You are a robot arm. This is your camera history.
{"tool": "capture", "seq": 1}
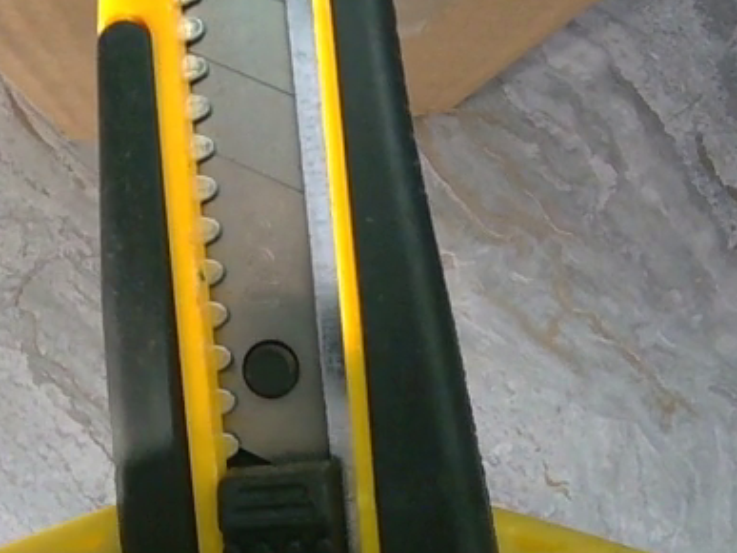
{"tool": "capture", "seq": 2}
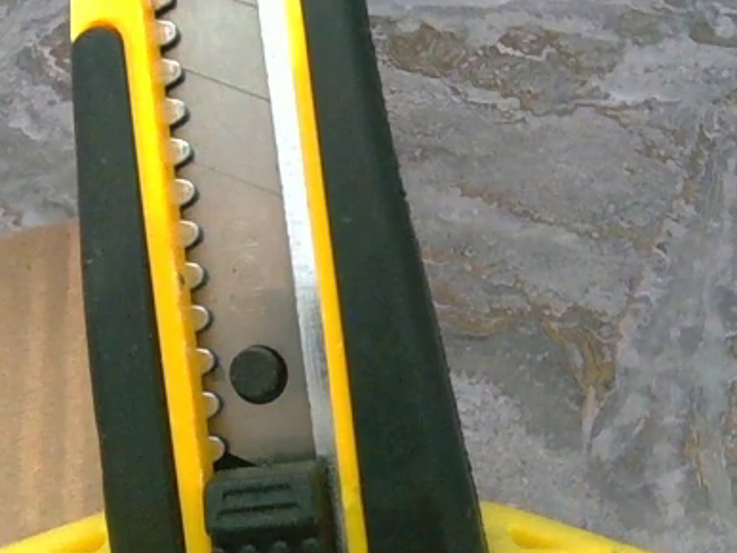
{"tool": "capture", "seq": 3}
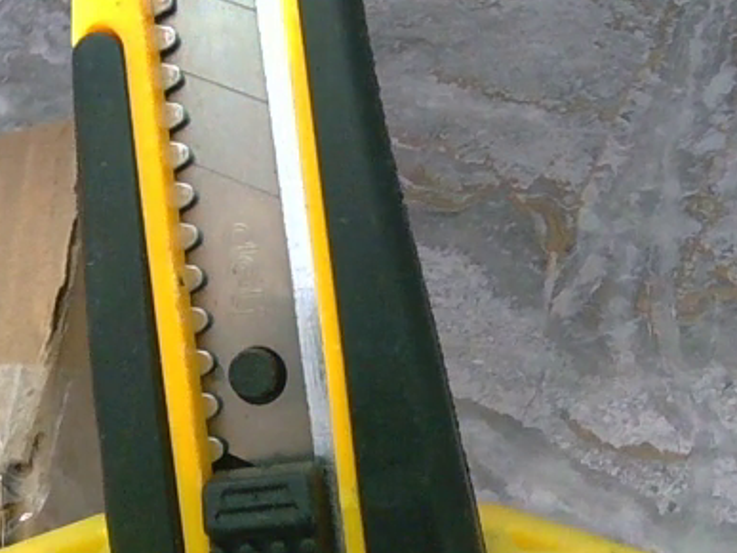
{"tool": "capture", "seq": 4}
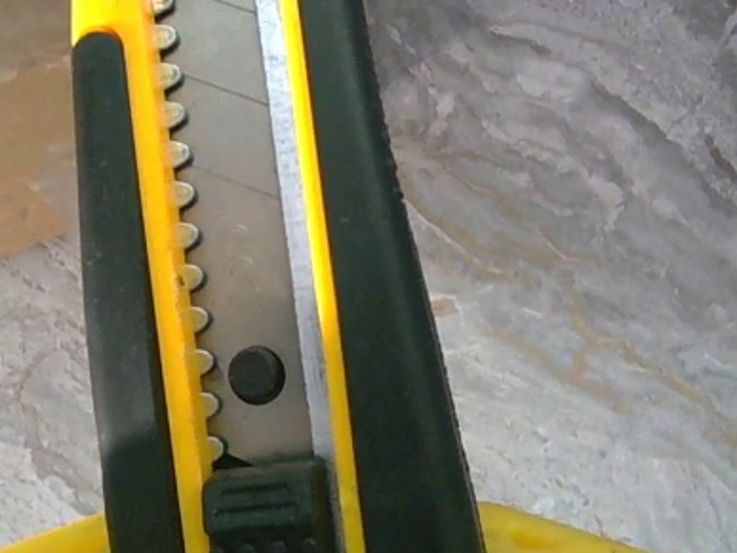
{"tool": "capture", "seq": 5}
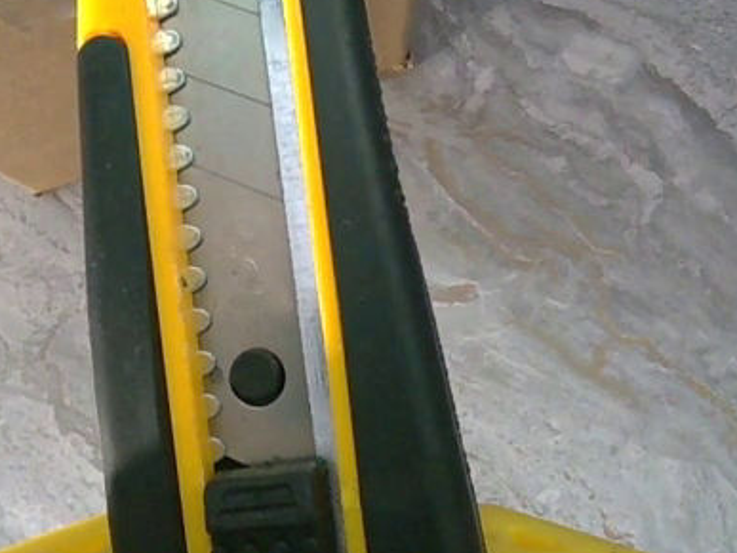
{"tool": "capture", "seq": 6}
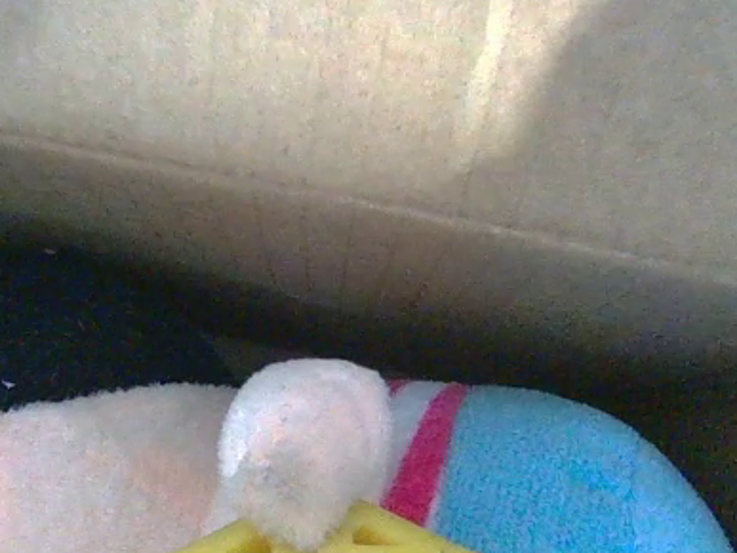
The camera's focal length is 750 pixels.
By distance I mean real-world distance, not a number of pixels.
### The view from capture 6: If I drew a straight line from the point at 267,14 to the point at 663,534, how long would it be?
8.4cm

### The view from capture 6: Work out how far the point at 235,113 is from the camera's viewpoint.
8.8cm

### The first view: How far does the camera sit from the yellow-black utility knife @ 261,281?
7.5cm

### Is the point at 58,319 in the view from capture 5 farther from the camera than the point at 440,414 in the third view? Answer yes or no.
yes

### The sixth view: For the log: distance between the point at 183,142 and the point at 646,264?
6.0cm

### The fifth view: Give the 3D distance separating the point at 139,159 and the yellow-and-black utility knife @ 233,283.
1.5cm

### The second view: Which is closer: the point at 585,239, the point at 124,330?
the point at 124,330

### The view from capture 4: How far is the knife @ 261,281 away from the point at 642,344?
19.4cm

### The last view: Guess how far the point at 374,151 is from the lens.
9.0cm

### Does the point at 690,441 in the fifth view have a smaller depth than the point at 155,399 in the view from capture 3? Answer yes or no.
no

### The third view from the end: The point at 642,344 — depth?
24.3cm

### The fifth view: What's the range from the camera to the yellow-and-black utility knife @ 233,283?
7.4cm

